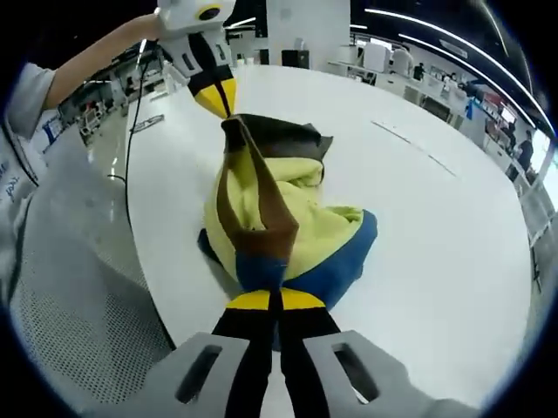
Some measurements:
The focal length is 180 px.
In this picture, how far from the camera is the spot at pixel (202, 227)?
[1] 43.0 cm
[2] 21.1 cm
[2]
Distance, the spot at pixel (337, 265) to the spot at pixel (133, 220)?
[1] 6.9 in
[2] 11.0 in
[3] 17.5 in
[2]
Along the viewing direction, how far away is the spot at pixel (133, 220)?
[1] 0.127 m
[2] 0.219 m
[2]
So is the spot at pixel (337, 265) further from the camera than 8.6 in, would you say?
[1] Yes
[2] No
[2]
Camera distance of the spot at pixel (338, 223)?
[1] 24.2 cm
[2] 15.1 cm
[2]
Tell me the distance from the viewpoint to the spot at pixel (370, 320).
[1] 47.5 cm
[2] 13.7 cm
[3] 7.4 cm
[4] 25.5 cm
[2]
